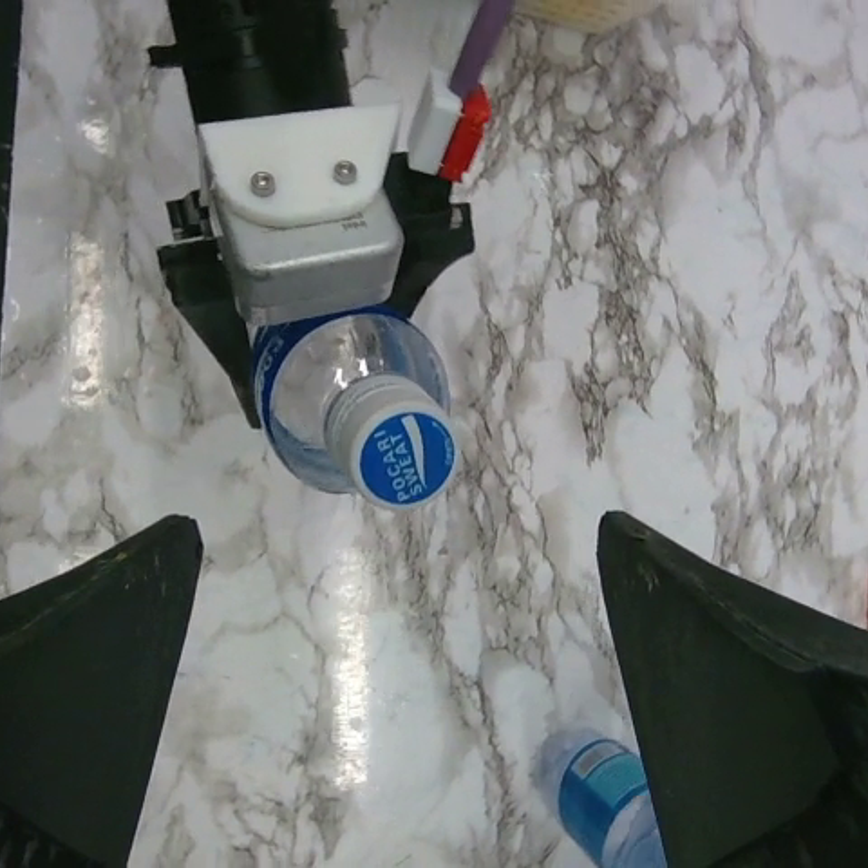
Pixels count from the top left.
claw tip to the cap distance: 0.03 m
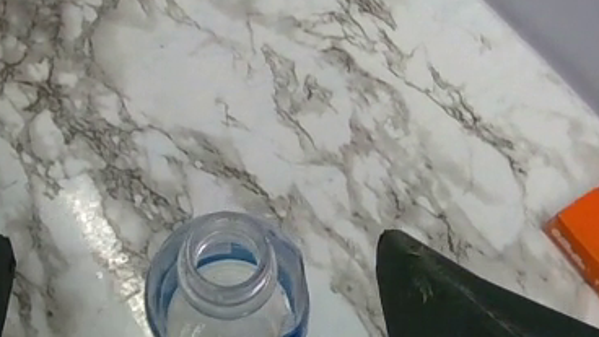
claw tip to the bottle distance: 0.05 m
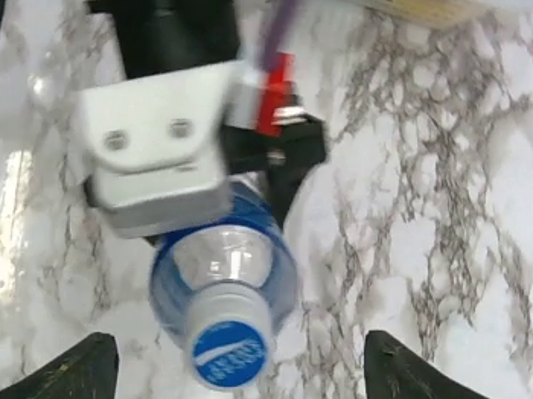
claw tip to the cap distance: 0.04 m
